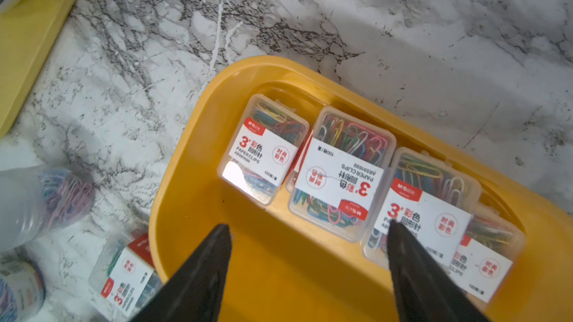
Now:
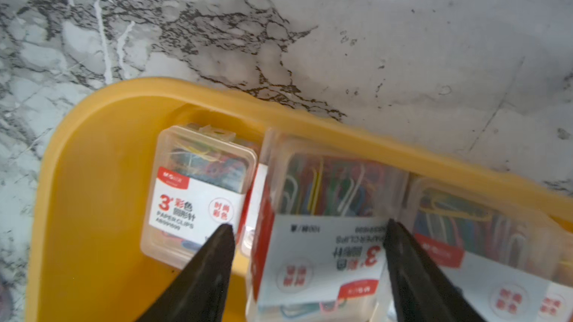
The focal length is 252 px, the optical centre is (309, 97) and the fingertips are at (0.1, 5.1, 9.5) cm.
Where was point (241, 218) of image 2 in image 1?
[292, 164]
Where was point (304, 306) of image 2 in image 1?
[319, 208]
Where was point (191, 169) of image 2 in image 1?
[265, 124]
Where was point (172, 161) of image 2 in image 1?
[253, 116]
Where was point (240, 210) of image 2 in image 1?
[293, 157]
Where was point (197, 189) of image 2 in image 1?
[268, 137]
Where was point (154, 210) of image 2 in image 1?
[235, 145]
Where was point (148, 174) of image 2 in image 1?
[237, 122]
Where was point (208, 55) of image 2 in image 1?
[287, 54]
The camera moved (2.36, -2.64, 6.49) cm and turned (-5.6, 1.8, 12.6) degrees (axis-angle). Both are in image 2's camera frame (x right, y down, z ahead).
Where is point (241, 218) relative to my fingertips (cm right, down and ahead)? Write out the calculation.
In image 1: (292, 164)
Lens distortion: small
Without the rotation = (292, 164) rotated by (5.6, -1.8, -12.6) degrees = (297, 141)
Disparity in y = 141 − 218 = -77 px
Pixels from centre = 141 − 97 = 44 px
Depth = (focal length × move down − pixels from centre × move ahead) / disparity = (252 × (-2.64) − 44 × 6.49) / (-77) = (-665.28 − 285.56) / (-77) = -950.84 / (-77) = 12.3 cm
Right of the camera ≈ -3.4 cm
Down from the camera ≈ 5.6 cm
Offset = (right, down, depth) − fingertips = (-3.4, 5.6, 12.3) − (0.1, 5.1, 9.5) = (-3.5, 0.5, 2.8) cm
Between the fingers? no
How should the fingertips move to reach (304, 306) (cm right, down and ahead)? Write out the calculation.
In image 1: (319, 208)
Lens distortion: small
Without the rotation = (319, 208) rotated by (5.6, -1.8, -12.6) degrees = (331, 176)
Disparity in y = 176 − 306 = -130 px
Pixels from centre = 176 − 97 = 79 px
Depth = (focal length × move down − pixels from centre × move ahead) / disparity = (252 × (-2.64) − 79 × 6.49) / (-130) = (-665.28 − 512.71) / (-130) = -1177.99 / (-130) = 9.1 cm
Right of the camera ≈ -0.2 cm
Down from the camera ≈ 7.0 cm
Offset = (right, down, depth) − fingertips = (-0.2, 7.0, 9.1) − (0.1, 5.1, 9.5) = (-0.3, 1.9, -0.4) cm
Between the fingers? maybe
